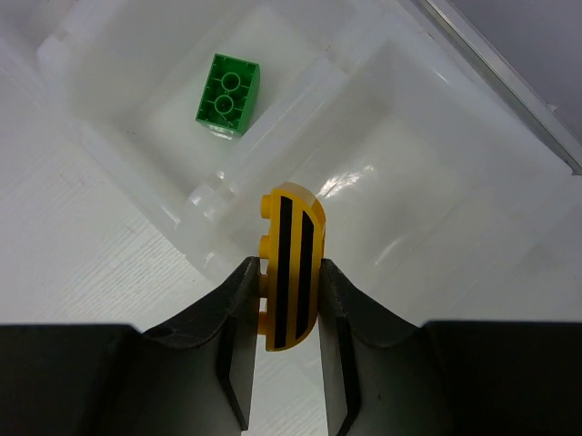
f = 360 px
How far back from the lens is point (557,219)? 16.8 centimetres or so.
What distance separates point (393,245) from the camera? I'd estimate 25.0 centimetres.
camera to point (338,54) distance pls Its depth is about 17.9 centimetres.
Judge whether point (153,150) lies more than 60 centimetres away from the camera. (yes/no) No.
